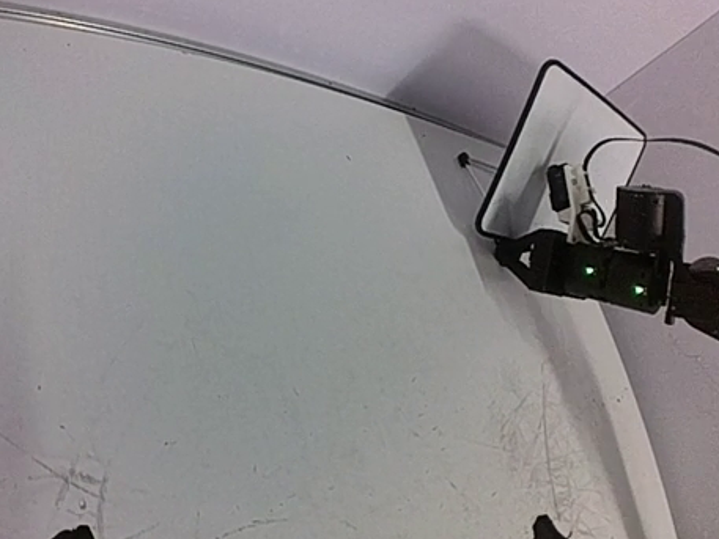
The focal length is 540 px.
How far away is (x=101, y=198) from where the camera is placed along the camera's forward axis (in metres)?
0.33

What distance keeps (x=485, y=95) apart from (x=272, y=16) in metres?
0.36

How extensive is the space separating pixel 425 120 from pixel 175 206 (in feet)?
1.48

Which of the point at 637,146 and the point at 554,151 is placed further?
the point at 637,146

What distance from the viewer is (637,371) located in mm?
755

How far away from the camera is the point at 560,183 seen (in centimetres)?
55.8

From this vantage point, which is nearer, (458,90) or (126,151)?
(126,151)

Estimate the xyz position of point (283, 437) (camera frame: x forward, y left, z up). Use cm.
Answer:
(33.3, 4.8, -10.9)

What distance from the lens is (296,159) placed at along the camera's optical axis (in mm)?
478

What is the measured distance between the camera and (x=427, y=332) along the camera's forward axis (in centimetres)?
47.8

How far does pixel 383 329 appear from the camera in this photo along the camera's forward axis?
0.44m

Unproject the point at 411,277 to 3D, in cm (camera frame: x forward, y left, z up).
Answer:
(50.1, -4.9, -0.7)

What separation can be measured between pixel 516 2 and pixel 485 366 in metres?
0.43

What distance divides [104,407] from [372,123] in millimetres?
436

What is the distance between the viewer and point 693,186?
71.9 centimetres

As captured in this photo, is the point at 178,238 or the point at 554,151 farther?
the point at 554,151

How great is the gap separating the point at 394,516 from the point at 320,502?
2.53 inches

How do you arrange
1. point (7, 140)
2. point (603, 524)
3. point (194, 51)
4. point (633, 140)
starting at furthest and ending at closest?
point (633, 140) → point (603, 524) → point (194, 51) → point (7, 140)

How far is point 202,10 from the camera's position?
1.537ft

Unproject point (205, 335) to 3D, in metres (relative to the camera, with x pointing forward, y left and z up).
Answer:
(0.332, 0.099, -0.042)

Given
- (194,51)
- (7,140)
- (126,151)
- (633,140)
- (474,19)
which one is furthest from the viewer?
(633,140)

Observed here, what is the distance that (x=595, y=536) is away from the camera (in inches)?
20.11

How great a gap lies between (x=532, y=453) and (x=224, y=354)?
1.101 feet
